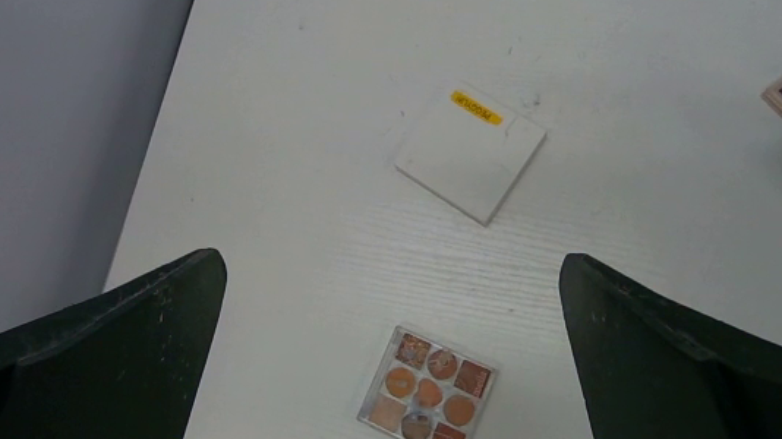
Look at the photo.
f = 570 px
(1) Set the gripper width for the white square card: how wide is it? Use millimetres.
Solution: 81 millimeters.
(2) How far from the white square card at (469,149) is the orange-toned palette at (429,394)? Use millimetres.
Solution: 163 millimeters.
